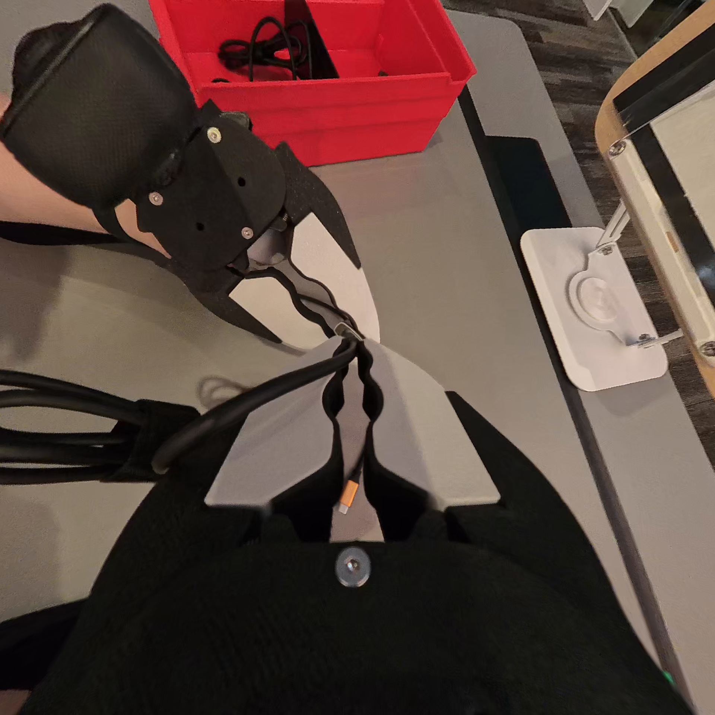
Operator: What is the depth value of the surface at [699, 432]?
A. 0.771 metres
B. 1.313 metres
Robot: B
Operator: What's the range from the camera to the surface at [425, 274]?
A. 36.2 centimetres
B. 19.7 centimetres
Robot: A
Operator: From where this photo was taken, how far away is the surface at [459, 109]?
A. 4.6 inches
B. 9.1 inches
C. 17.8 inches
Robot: C
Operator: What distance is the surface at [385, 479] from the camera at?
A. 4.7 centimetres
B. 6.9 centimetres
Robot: B
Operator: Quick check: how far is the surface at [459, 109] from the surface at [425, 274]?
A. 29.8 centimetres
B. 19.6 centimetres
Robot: A
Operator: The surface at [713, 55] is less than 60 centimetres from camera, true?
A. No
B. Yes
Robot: B
